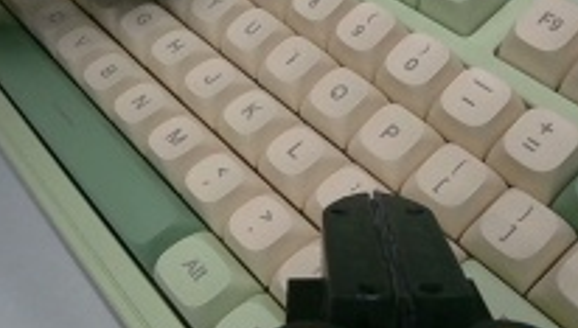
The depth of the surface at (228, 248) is 5.7 inches.
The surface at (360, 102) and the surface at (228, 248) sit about 1.9 inches from each other.
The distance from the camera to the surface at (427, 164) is 5.5 inches.
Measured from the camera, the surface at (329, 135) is 6.2 inches away.
